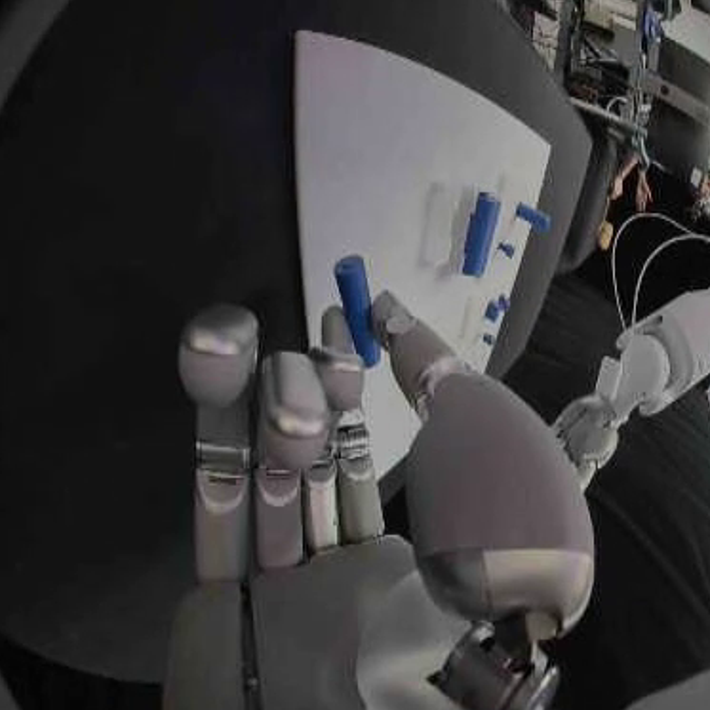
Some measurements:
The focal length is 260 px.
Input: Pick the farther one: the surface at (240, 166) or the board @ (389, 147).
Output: board @ (389, 147)
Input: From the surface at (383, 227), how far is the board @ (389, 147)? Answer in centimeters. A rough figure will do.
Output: 4
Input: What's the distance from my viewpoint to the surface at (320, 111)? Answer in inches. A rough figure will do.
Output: 4
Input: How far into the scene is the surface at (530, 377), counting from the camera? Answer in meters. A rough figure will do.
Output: 1.19
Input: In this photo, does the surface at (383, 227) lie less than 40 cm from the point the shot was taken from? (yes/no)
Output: yes
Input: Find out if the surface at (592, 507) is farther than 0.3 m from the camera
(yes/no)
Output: yes
